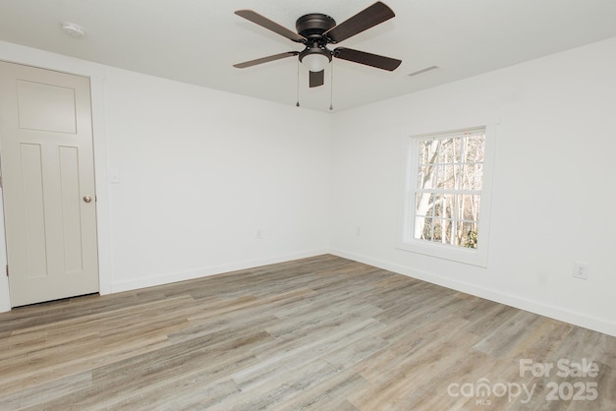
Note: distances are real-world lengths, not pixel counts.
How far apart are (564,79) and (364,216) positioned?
106 inches

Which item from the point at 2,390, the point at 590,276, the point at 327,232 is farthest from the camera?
the point at 327,232

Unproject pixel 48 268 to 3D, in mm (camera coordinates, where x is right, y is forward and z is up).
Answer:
(-2559, 2849, -626)

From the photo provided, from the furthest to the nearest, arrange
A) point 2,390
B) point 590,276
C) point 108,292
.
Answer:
point 108,292
point 590,276
point 2,390

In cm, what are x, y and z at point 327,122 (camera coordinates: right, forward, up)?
(33, 494, 141)

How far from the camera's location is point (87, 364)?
1.93 metres

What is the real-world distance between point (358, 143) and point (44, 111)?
3.74 metres

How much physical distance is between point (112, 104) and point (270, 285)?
2.62m

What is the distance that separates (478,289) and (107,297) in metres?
3.98

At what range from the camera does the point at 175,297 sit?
3052 millimetres

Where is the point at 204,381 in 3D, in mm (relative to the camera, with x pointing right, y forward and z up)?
(-631, 1768, -1080)

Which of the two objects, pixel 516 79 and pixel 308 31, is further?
pixel 516 79

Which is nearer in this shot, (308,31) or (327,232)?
(308,31)

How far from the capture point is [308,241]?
15.9 ft

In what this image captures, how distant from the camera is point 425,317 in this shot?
2.68 meters

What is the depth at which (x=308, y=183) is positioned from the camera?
15.7 feet

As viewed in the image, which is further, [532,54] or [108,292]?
[108,292]

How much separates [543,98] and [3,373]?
4.68 m

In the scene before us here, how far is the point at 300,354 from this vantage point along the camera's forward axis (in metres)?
2.07

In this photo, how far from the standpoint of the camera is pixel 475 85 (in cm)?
317

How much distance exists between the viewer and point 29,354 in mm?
2027

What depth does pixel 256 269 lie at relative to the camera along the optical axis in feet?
13.3

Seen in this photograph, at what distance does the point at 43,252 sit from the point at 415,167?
169 inches
